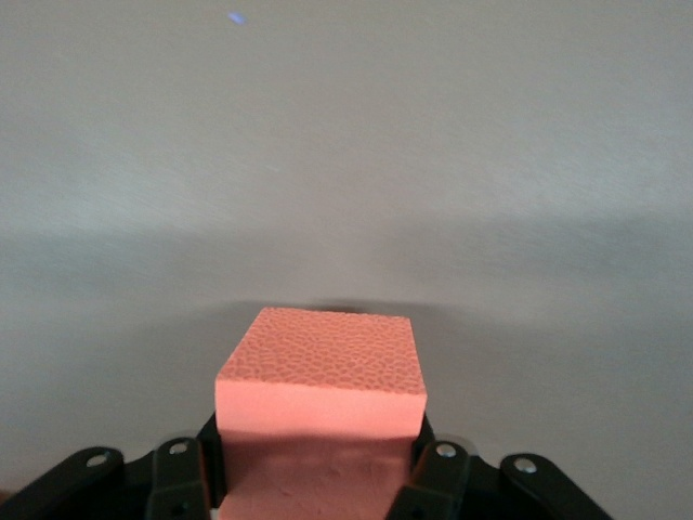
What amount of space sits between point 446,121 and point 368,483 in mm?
162

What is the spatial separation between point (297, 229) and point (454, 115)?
95mm

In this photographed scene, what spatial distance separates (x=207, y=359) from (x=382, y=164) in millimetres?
133

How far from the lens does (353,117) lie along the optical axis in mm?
204

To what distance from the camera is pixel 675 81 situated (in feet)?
0.657

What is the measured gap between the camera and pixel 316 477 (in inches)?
4.90

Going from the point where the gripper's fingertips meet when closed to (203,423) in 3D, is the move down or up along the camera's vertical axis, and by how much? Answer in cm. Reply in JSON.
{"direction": "down", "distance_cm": 2.1}

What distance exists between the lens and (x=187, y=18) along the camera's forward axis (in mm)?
201

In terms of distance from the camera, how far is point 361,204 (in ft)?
0.682

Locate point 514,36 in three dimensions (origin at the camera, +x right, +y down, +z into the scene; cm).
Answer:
(7.9, -10.9, 19.9)

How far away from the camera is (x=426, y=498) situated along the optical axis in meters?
0.087

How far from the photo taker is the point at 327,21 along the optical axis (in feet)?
0.656

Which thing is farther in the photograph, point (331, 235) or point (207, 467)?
point (331, 235)

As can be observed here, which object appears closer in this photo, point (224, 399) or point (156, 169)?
point (224, 399)

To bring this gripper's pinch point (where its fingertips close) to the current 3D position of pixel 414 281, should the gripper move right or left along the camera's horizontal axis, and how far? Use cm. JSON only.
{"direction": "right", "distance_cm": 4.3}

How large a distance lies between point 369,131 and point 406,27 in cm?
5.2

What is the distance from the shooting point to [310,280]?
0.695ft

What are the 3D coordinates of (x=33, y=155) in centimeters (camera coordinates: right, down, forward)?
(-15.8, -5.4, 20.7)

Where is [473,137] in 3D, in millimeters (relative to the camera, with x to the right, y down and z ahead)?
(60, -62, 204)

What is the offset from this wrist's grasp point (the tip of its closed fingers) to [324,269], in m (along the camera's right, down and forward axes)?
(-0.003, -0.060, 0.047)

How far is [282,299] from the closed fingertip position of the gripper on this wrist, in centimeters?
7.0

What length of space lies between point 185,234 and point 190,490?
0.475ft

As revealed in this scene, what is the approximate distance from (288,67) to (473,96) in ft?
0.298

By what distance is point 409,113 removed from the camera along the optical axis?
0.203 m

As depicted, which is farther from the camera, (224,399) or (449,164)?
(449,164)
